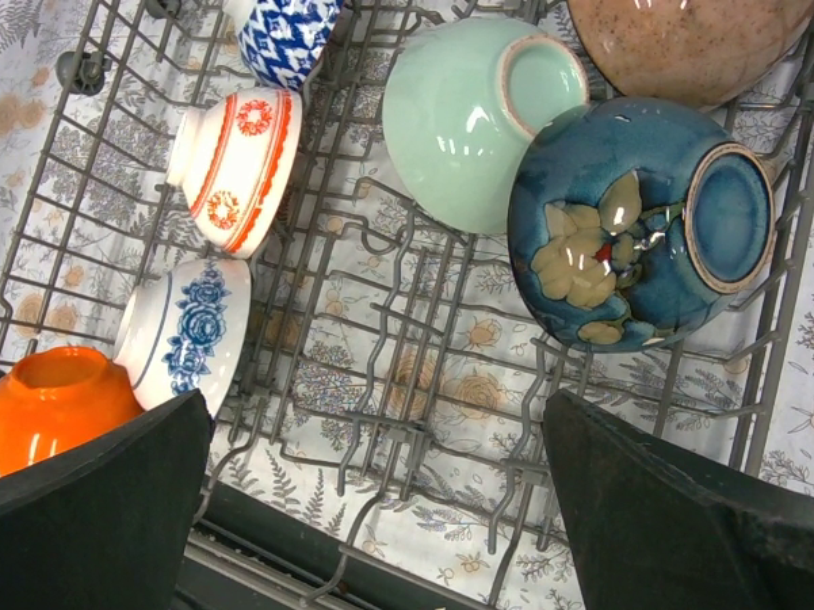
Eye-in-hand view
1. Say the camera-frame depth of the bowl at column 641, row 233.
0.229 m.
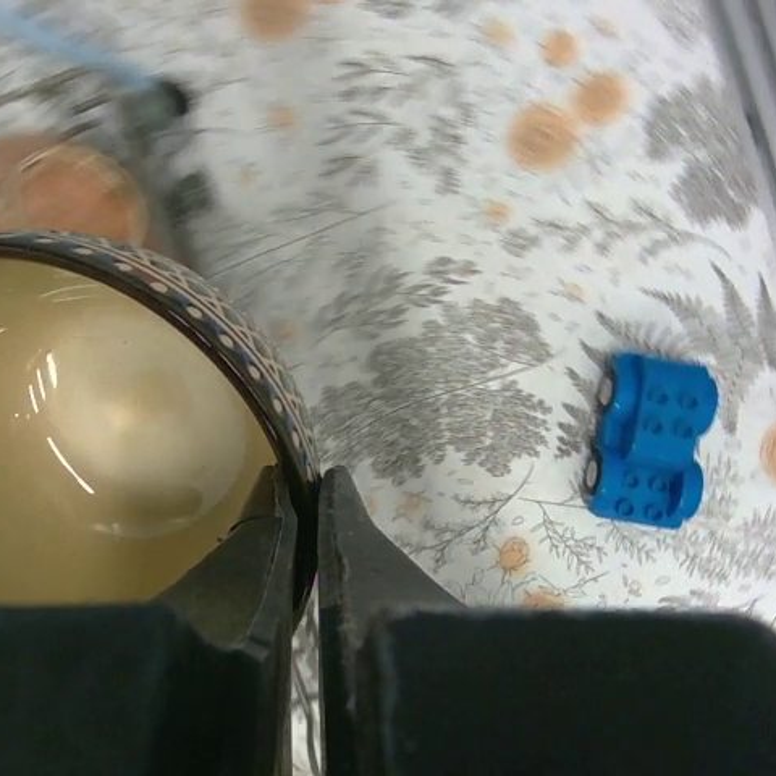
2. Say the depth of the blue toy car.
0.376 m.
